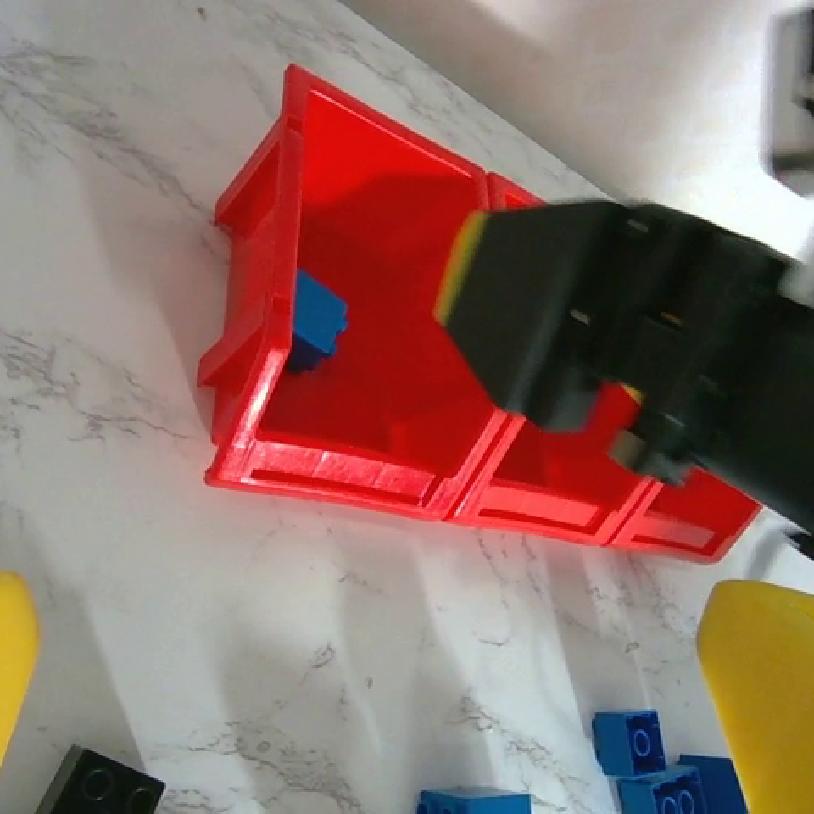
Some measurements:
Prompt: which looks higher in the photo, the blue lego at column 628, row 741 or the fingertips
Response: The fingertips.

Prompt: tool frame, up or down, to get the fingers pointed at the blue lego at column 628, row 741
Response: Down.

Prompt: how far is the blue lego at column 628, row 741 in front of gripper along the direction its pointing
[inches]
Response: 6.0 inches.

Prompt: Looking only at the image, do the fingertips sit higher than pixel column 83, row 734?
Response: Yes.

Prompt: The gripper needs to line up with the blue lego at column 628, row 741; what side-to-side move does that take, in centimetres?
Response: Right: 14.0 centimetres.

